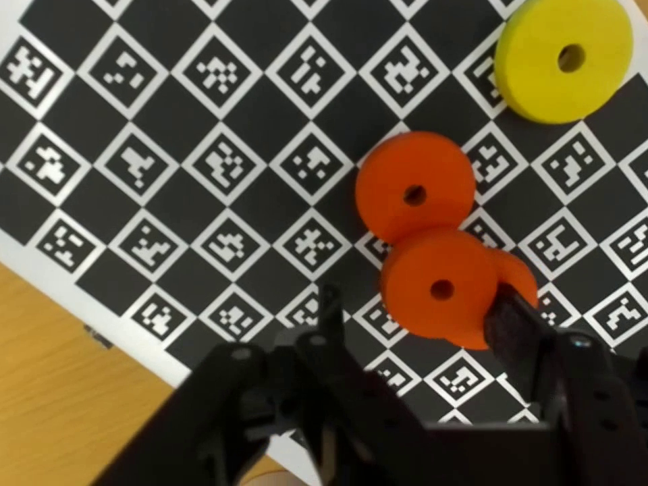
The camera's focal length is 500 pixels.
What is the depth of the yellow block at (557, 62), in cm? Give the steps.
Real span ≈ 3.7 cm
Edges: (494, 62), (630, 62)
Span in pixels = 630 - 494 = 136 px
Depth = focal length × real span / span in pixels = 500 × 3.7 / 136 = 13.6 cm
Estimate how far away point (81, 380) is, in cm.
22.1
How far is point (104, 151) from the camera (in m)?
0.158
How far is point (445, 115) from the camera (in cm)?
15.4
